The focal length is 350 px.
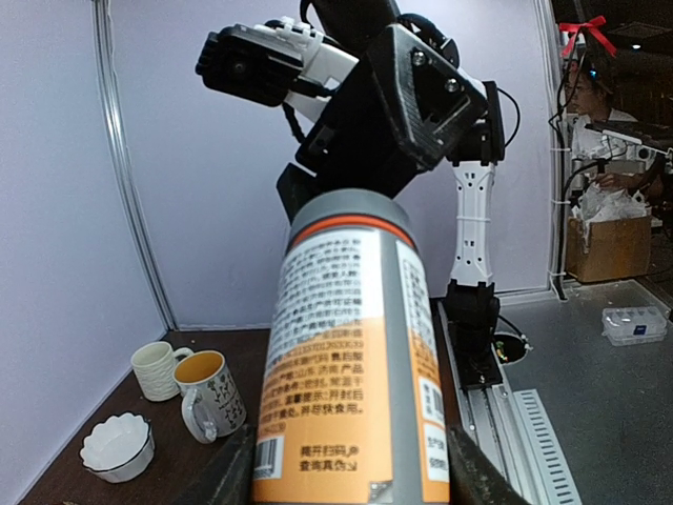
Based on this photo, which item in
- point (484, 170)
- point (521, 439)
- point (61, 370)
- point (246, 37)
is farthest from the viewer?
point (61, 370)

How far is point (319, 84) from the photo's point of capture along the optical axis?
0.619 feet

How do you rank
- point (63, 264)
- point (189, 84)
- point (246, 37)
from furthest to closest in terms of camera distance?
point (189, 84)
point (63, 264)
point (246, 37)

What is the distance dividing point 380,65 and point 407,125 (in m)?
0.04

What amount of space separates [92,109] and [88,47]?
0.590 feet

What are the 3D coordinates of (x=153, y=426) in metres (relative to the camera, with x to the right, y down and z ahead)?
(-0.348, 0.294, 0.528)

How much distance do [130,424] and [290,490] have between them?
1.984 ft

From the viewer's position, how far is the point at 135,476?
41.1cm

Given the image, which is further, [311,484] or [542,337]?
[542,337]

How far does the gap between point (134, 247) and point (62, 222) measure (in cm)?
24.3

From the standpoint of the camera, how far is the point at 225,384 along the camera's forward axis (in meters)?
0.49

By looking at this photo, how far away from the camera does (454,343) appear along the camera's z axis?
0.64m

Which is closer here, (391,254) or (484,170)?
(391,254)

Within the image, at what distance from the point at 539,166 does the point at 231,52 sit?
70.4cm

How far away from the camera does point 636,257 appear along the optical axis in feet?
2.25

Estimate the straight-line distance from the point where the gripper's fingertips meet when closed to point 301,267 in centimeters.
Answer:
5.5

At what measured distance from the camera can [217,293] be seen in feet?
2.90

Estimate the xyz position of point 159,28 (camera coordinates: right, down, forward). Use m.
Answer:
(-0.456, -0.571, 0.652)

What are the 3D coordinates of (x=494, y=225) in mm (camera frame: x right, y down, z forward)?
(324, -82, 725)

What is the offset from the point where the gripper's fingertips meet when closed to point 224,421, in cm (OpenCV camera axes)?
(-18.8, 19.0, 39.3)

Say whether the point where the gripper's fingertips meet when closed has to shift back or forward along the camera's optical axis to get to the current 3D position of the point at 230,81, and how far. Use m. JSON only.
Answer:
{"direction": "forward", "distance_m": 0.073}

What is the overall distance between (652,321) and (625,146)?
1.247ft

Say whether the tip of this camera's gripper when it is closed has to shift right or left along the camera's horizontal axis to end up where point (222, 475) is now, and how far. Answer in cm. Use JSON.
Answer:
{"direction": "left", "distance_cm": 2.9}

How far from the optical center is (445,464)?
7.1 cm

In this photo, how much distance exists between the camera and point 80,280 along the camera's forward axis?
63.1cm

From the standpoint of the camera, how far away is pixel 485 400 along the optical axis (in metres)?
0.49

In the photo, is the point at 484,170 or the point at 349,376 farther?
the point at 484,170
